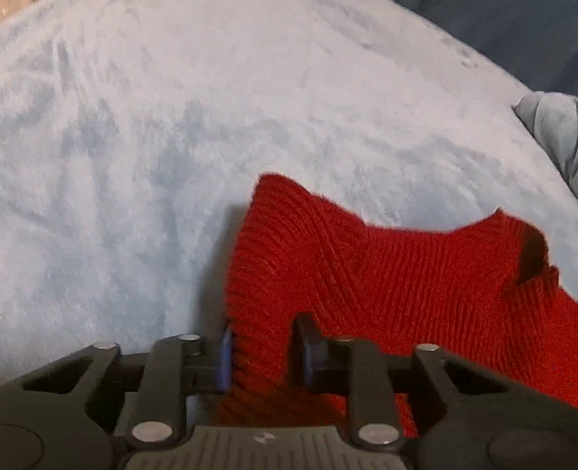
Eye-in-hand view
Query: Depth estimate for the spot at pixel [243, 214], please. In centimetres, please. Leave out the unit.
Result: 22.5
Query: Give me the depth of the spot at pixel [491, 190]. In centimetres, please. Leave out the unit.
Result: 40.0
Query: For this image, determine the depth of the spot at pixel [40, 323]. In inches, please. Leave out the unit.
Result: 5.4
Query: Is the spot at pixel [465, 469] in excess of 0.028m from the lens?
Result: yep
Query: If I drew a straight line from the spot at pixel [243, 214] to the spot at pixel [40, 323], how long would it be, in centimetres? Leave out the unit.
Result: 13.0
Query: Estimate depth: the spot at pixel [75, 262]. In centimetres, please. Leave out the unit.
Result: 16.2
